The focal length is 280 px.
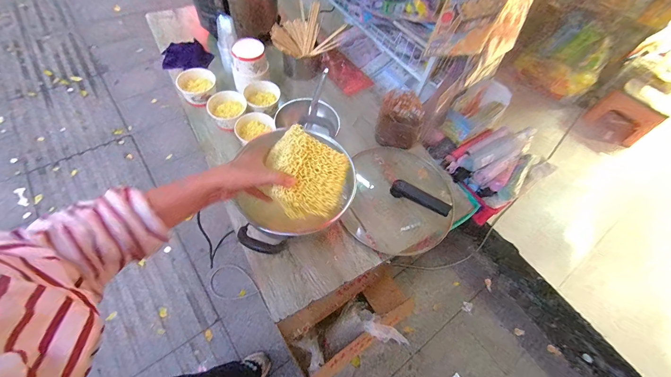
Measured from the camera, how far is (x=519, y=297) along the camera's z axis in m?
1.452

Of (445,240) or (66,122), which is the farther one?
(66,122)

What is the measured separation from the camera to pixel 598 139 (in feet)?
6.378

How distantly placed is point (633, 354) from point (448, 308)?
793 mm

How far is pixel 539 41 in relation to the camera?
1.966 meters

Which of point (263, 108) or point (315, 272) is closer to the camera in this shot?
point (315, 272)

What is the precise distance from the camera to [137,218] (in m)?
0.328

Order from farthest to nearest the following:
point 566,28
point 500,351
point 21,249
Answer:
point 566,28 → point 500,351 → point 21,249

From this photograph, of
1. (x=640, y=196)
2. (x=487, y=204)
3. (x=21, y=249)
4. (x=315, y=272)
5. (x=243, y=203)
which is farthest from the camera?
(x=640, y=196)

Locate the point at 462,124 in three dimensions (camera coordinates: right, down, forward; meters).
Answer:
(0.453, -0.228, 1.013)

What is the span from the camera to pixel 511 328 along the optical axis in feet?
4.685

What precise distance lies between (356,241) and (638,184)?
79.42 inches

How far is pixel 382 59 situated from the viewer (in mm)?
1170

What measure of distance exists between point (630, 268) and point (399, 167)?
1504 millimetres

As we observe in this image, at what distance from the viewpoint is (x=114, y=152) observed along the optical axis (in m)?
1.694

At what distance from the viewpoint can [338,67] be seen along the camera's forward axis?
3.312 ft

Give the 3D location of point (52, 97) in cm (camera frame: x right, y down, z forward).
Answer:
(-183.6, -59.0, 184.6)

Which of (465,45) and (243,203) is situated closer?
(243,203)

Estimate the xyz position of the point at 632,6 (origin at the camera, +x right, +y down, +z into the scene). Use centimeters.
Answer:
(166.2, -101.8, 159.6)

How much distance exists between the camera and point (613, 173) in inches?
71.51

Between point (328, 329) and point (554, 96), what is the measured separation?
2.061m

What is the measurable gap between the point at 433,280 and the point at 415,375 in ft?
1.471

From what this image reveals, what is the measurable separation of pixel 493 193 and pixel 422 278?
65.6 cm
